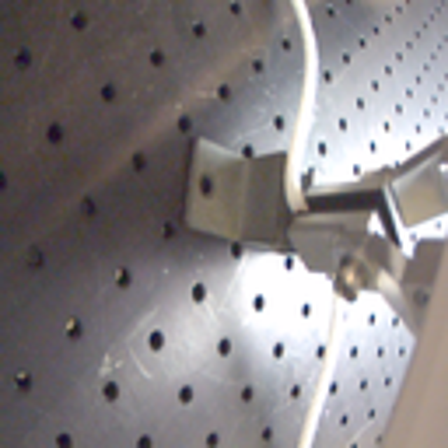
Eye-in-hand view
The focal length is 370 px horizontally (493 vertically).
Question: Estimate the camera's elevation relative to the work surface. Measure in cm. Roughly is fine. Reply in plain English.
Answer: The camera is at 14 centimeters.

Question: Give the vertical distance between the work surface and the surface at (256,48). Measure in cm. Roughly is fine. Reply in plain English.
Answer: Its height is 0 centimeters.

